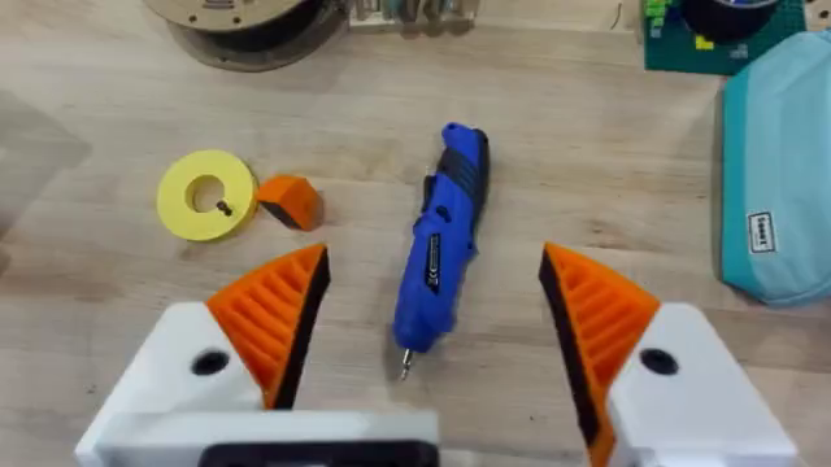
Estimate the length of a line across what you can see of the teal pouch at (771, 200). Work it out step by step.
Physical size ≈ 22.4 cm
Endpoints: (771, 48), (771, 305)
Size in the image = 305 - 48 = 257 px
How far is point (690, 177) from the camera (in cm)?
44.0
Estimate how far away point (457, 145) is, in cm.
41.8
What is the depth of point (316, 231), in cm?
43.7
